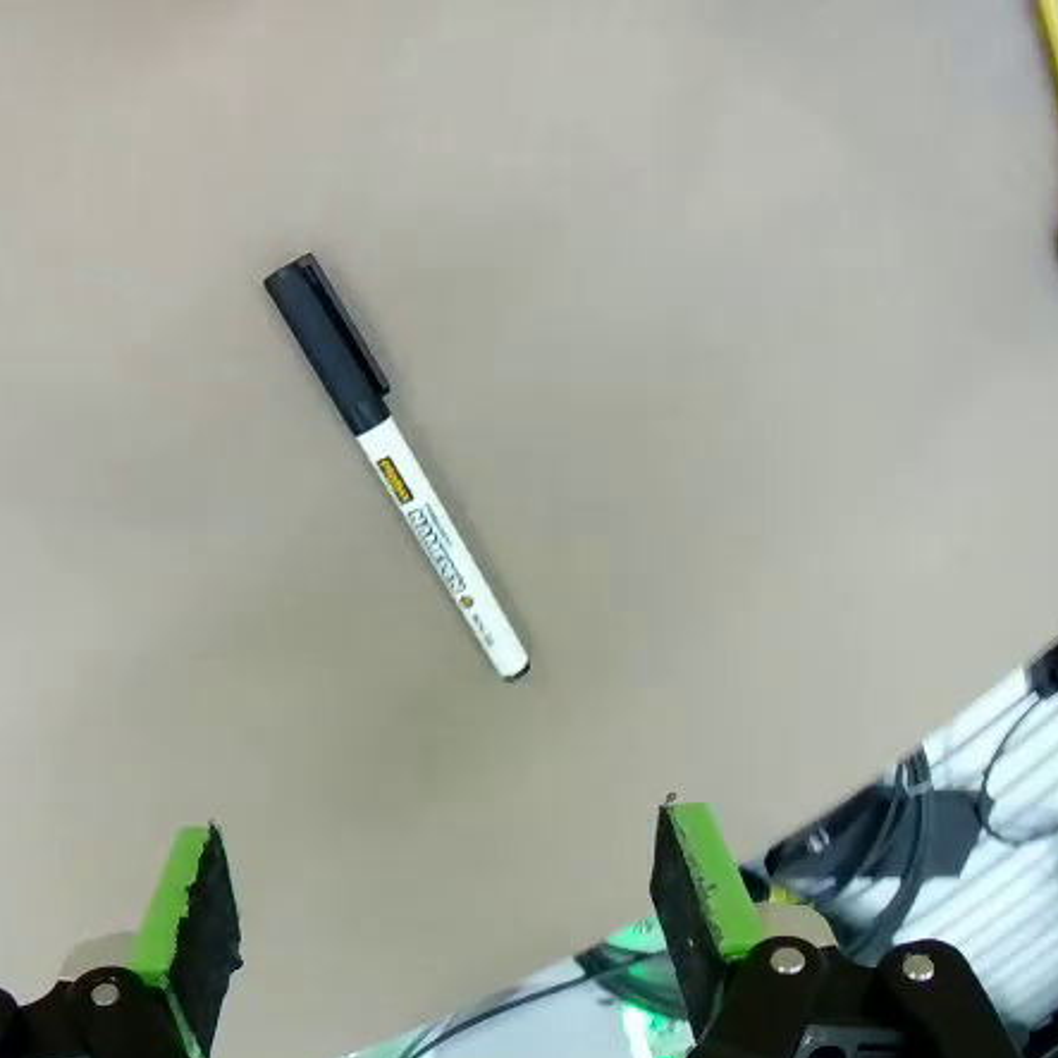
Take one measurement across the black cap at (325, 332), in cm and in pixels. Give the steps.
Actual size ≈ 5.1 cm
Edge pixels: (285, 265), (379, 423)
Size in pixels = √((379 - 285)² + (423 - 265)²) = 184 px
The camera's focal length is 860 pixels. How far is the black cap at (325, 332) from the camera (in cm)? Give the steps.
Distance = focal length × actual size / size in pixels = 860 × 5.1 / 184 = 23.8 cm
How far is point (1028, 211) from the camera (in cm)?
21.5
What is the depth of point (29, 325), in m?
0.23
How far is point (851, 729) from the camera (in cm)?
27.6
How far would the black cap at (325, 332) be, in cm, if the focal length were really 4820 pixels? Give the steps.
Distance = focal length × actual size / size in pixels = 4820 × 5.1 / 184 = 133.6 cm
